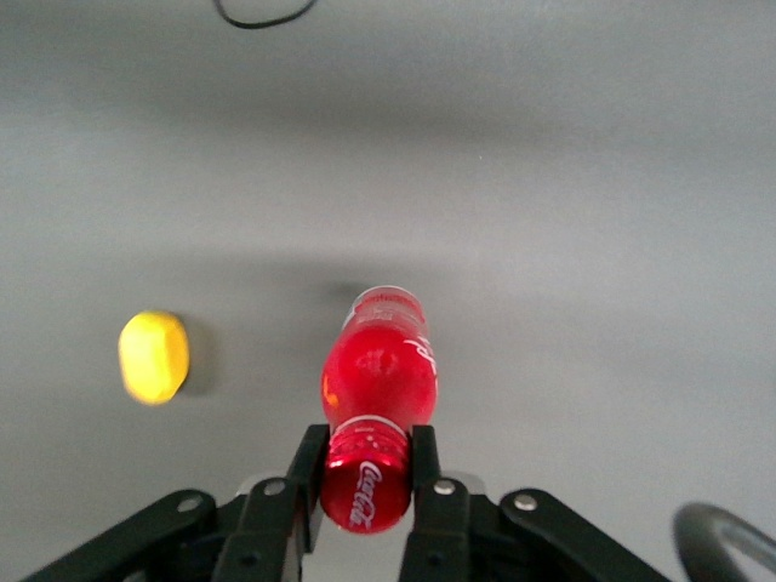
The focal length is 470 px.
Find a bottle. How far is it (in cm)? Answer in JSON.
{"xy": [378, 378], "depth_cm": 17.3}
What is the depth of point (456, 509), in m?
0.100
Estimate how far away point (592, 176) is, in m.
0.392
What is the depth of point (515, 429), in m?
0.444
